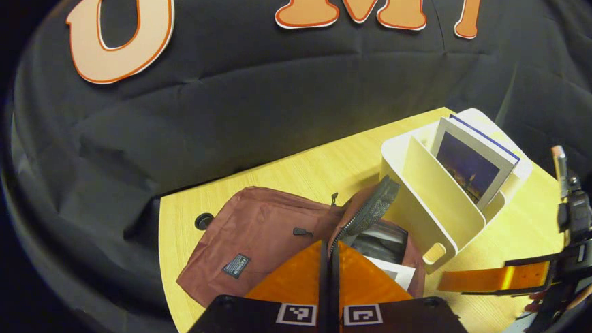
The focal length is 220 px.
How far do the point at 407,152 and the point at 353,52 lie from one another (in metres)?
0.281

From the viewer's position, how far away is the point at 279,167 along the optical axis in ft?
1.991

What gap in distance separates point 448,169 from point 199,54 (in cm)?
52.8

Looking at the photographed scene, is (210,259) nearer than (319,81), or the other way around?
(210,259)

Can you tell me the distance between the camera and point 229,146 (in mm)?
514

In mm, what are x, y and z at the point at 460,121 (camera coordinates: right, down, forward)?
(294, -91, 302)

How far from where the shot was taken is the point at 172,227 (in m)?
0.481

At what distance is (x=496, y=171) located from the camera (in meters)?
0.235

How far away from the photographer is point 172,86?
34.0cm

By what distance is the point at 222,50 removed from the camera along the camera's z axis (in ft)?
1.062

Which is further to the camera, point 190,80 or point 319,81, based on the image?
point 319,81

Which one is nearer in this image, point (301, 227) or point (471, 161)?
point (471, 161)

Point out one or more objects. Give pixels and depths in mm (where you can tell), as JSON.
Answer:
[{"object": "cream bookshelf", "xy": [434, 201]}, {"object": "schoolbag", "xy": [260, 236], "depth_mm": 389}]

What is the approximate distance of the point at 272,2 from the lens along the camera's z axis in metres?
0.274

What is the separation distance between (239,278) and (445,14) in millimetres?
876

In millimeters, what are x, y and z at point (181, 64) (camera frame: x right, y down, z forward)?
(-214, -203, 314)

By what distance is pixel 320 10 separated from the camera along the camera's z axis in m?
0.310

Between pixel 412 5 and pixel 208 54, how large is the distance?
1.554 ft
